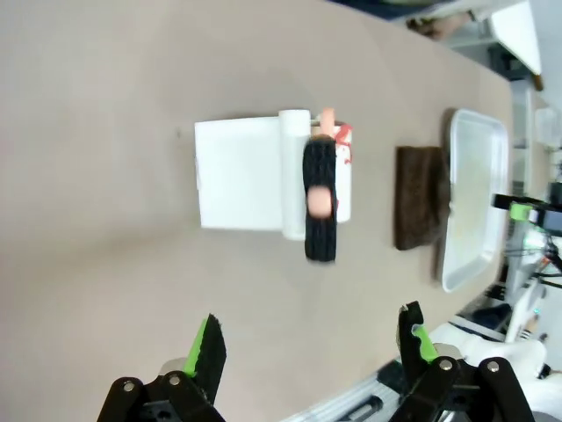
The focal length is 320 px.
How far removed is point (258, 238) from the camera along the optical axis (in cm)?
34.9

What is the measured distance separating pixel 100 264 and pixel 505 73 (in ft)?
12.428

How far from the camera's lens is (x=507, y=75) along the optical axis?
8.385 feet

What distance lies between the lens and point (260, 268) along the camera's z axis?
358 mm

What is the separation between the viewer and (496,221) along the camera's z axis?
698 millimetres

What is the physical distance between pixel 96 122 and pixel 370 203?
35.3 cm

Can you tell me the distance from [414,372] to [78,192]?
0.914 ft

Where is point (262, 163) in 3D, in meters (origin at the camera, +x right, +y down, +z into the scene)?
(-0.016, -0.046, 0.277)

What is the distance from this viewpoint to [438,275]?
1.869 ft

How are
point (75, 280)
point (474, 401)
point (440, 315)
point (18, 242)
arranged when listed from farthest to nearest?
point (440, 315) → point (75, 280) → point (18, 242) → point (474, 401)

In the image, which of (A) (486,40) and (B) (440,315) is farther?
(A) (486,40)

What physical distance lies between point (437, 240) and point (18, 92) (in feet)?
2.106

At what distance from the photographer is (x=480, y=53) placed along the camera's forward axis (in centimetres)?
242.0

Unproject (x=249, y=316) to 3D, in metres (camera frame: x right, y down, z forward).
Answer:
(-0.037, 0.118, 0.362)

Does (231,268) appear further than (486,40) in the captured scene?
No

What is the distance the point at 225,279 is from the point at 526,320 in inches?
98.00

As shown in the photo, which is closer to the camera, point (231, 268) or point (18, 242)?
point (18, 242)

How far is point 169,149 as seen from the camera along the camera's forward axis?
281 mm

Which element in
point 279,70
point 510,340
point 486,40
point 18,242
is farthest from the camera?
point 510,340

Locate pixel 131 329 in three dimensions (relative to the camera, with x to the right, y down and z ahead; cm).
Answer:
(-15.3, 11.6, 28.8)

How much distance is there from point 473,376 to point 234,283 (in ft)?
0.925

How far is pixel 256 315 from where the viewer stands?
36.7 cm

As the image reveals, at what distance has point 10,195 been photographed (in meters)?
0.206
